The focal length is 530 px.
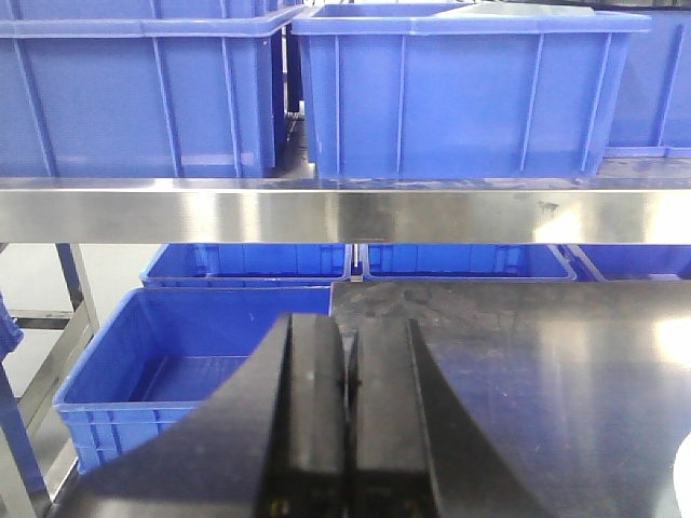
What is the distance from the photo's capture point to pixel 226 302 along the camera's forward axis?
1.101 m

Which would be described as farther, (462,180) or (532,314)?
(462,180)

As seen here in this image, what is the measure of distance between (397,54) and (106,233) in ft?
1.163

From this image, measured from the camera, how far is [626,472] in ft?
1.167

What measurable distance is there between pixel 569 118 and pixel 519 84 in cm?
6.8

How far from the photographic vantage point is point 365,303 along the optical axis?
1.785 feet

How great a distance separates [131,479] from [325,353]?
4.9 cm

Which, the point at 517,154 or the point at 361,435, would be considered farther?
the point at 517,154

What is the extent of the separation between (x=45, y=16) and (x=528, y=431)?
22.32 inches

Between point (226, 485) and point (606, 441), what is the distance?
396 mm

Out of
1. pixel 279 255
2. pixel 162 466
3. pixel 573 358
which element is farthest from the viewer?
pixel 279 255

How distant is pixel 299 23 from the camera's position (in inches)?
20.67

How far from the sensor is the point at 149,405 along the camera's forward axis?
777mm

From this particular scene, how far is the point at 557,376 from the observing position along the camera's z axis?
1.443 feet

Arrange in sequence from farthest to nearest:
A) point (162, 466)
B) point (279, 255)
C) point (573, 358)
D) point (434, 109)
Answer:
point (279, 255)
point (434, 109)
point (573, 358)
point (162, 466)

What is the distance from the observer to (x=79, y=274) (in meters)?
1.461

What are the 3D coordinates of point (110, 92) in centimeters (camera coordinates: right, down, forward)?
(-22.8, -14.6, 55.3)

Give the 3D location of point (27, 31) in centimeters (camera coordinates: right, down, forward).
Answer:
(-29.1, -19.3, 51.3)

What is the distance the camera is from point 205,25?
509mm

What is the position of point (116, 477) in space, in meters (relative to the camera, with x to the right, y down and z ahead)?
(-0.025, 0.028, 0.061)

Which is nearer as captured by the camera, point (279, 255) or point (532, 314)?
point (532, 314)

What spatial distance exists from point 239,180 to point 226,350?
66.4 cm

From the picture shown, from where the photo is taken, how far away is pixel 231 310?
110.8cm
